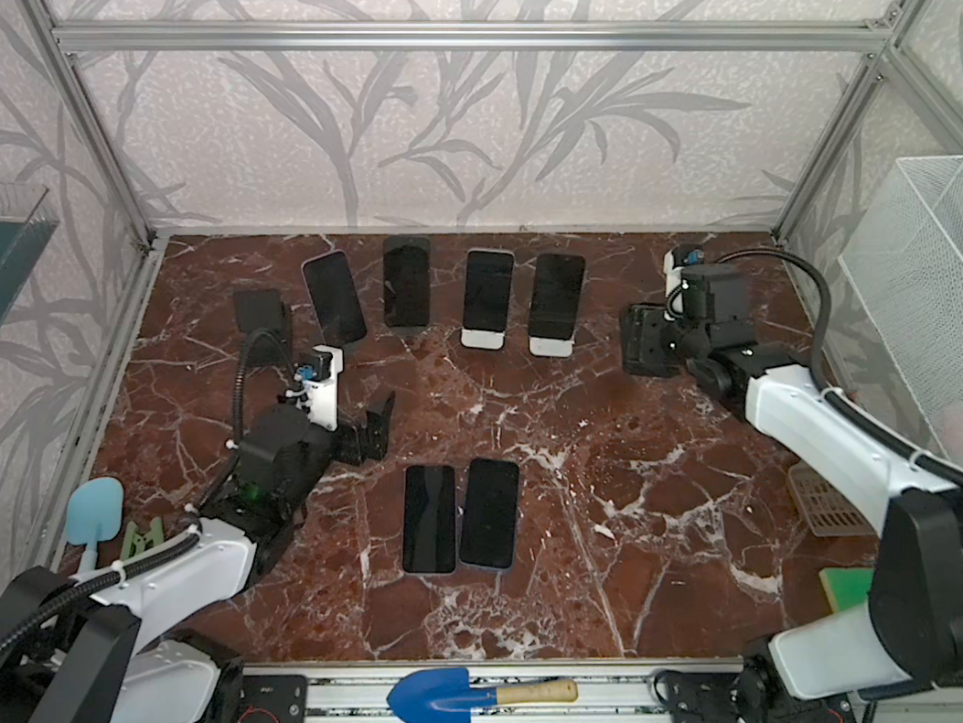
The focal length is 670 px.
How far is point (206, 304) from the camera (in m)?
1.15
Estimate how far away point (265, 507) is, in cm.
68.6
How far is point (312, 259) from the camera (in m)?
0.99
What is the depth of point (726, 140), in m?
1.16
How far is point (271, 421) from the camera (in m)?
0.68
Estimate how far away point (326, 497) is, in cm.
93.0
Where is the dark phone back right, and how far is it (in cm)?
(554, 324), 105.1 cm
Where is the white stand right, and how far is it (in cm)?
(540, 346), 107.5 cm
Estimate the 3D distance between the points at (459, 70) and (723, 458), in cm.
69.3
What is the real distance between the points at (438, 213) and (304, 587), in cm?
68.6
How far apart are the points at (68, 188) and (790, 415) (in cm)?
103.7
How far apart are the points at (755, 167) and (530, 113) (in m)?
0.43
